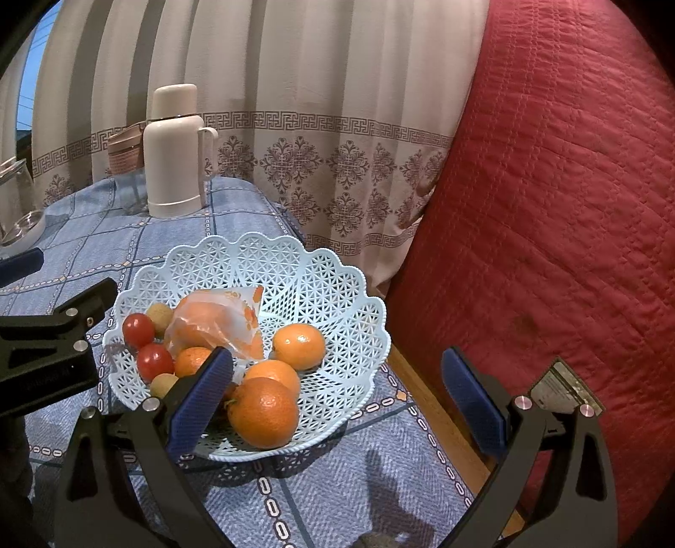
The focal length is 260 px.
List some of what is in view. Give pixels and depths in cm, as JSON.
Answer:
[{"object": "plastic-wrapped orange", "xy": [219, 316], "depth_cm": 17.3}, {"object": "pale blue lattice basket", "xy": [321, 278], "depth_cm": 25.1}, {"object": "largest orange", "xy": [264, 411], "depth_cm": 10.5}]

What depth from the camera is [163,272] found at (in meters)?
0.203

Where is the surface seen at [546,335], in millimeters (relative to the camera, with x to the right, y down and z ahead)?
(622, 181, 571)

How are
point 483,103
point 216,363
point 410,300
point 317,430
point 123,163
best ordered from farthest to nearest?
point 410,300
point 483,103
point 123,163
point 317,430
point 216,363

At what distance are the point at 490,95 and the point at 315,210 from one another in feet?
2.669

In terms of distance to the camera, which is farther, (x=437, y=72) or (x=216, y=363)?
(x=437, y=72)

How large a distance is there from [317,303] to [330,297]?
0.046ft

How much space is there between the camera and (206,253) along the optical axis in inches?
9.37

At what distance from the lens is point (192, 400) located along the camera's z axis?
0.071 m

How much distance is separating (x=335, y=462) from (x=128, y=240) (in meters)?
0.401

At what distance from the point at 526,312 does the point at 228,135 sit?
99.4cm

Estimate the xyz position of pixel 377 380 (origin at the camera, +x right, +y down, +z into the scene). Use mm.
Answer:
(34, 90, 208)

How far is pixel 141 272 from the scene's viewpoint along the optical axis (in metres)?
0.181

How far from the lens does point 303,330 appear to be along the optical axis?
0.639 feet

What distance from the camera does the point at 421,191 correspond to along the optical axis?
3.062ft

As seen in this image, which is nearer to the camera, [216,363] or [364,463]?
[216,363]

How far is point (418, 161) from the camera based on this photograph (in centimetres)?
83.2

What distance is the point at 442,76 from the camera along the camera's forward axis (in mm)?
681
